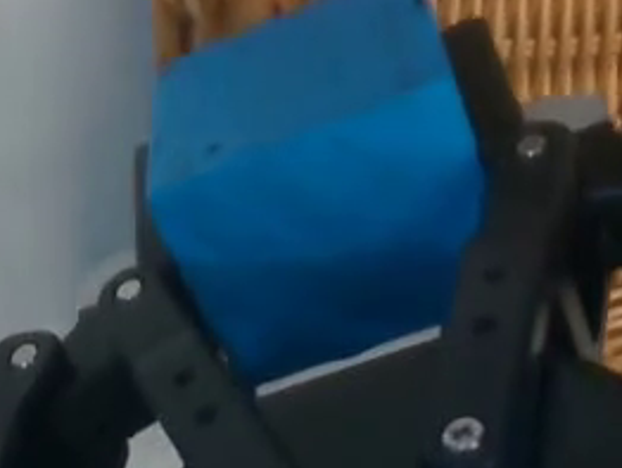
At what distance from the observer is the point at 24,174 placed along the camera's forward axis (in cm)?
39.4

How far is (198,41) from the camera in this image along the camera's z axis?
31.0 centimetres

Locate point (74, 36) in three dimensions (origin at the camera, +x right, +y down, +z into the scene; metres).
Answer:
(-0.061, -0.051, 0.375)

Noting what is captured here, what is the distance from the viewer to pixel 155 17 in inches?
12.15

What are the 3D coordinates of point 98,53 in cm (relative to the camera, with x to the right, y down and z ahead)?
(-5.5, -4.7, 37.8)

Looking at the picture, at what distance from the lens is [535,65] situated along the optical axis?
0.379 m

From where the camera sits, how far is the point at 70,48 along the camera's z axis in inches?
14.80

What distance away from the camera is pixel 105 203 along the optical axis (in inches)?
15.79

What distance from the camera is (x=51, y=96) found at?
1.255 ft

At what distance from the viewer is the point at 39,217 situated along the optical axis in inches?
15.81

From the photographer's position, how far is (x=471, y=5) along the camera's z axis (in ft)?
1.204

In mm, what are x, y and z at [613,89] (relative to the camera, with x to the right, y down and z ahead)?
(76, -36, 385)
